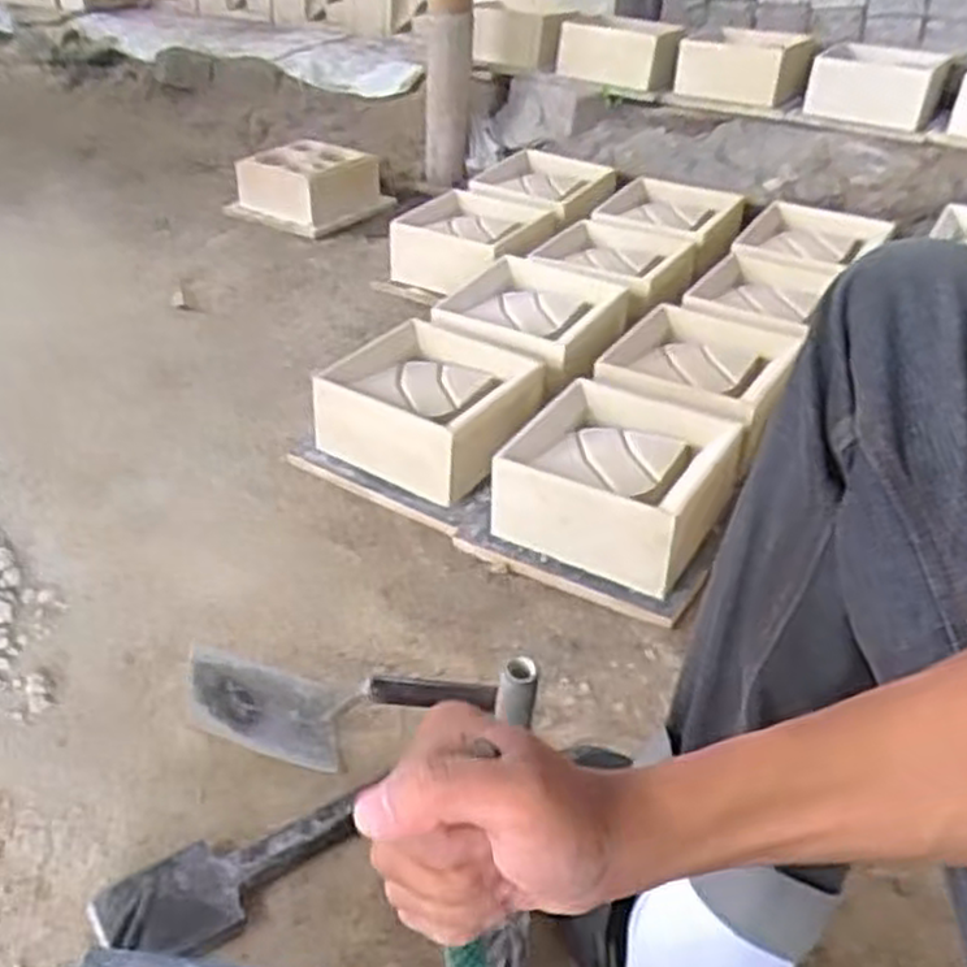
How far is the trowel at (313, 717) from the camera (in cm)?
80.8
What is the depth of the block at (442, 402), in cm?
118.7
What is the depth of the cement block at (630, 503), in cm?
105.8
